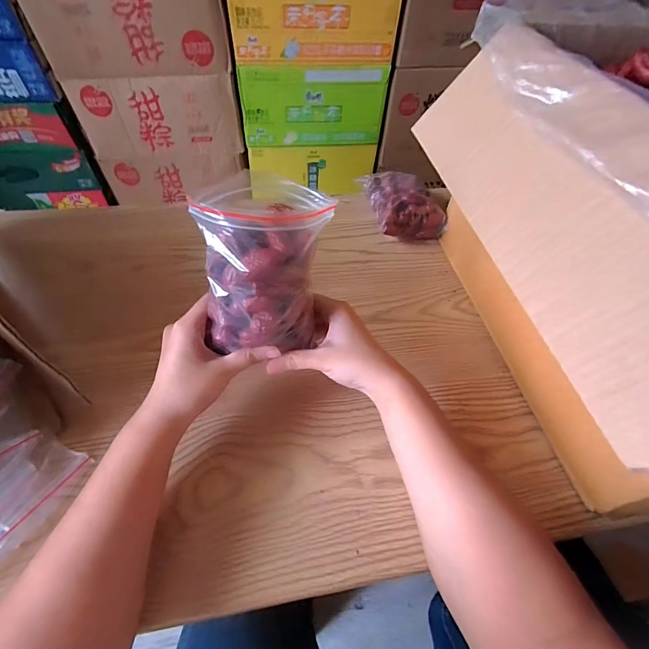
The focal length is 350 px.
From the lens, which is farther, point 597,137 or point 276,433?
point 276,433

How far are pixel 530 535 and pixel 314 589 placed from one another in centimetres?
18.2

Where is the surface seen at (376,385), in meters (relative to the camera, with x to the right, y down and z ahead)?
(0.048, 0.056, 0.322)

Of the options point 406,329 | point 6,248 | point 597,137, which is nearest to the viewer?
point 597,137

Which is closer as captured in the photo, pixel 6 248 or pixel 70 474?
pixel 70 474

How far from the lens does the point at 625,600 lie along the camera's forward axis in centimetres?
78.8

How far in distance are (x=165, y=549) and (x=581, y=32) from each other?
0.701 m

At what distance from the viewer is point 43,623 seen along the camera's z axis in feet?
0.744

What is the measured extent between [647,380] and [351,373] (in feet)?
0.677

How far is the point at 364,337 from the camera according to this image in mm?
331

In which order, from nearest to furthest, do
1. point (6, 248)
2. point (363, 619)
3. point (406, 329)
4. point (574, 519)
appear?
1. point (574, 519)
2. point (406, 329)
3. point (6, 248)
4. point (363, 619)

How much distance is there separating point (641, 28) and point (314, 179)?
2.742 ft

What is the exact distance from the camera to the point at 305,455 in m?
0.364

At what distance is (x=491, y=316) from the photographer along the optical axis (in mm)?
478

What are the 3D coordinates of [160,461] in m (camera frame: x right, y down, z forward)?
(-0.134, 0.112, 0.284)

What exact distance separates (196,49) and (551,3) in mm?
766

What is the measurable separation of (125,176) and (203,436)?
1024mm

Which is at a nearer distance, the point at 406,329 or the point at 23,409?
the point at 23,409

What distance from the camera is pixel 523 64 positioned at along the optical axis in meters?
0.316

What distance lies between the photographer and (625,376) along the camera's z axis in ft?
0.716

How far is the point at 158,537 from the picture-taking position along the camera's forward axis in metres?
0.313

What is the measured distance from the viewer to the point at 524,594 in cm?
24.7

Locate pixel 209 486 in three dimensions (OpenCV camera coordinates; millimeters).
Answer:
(-113, 158, 341)
